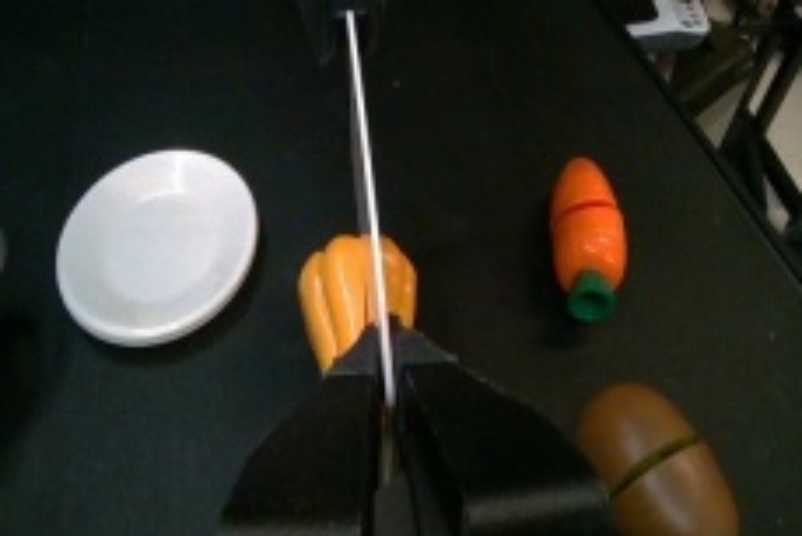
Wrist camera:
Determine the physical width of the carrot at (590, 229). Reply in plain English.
4 cm or so.
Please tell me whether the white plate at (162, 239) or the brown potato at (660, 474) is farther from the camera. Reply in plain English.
The white plate lies farther out.
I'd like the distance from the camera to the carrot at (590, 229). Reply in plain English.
29 cm or so.
